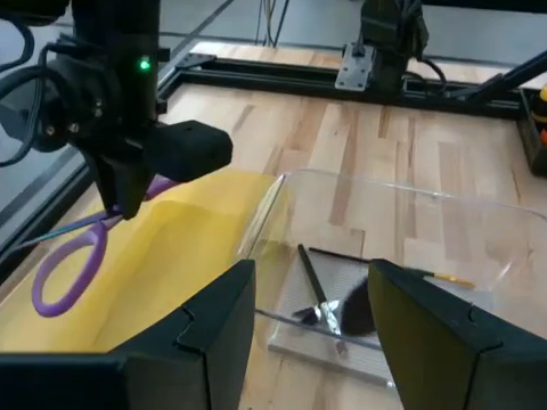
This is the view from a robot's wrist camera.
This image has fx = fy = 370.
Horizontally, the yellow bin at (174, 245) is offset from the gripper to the left.
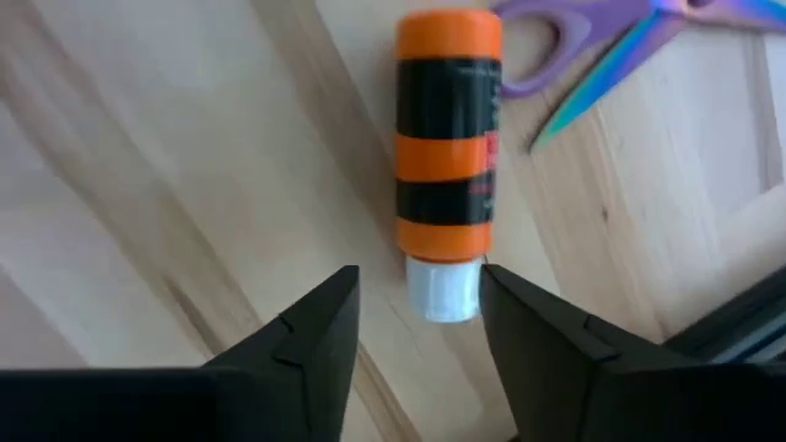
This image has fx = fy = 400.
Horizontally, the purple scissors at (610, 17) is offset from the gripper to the right.
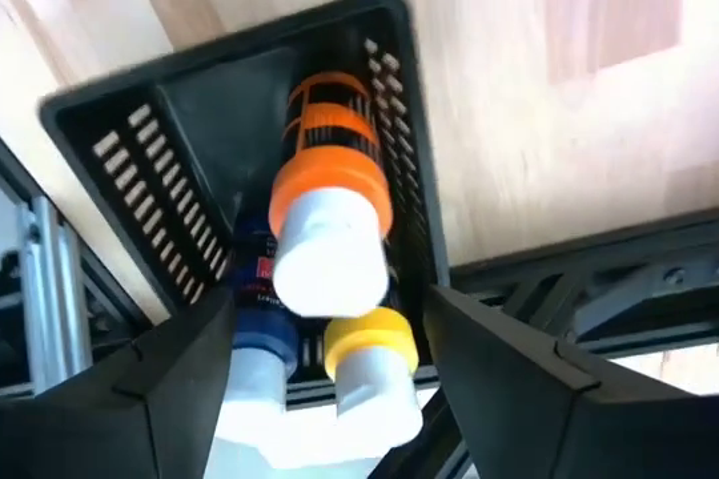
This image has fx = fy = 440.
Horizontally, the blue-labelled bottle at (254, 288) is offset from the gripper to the left.
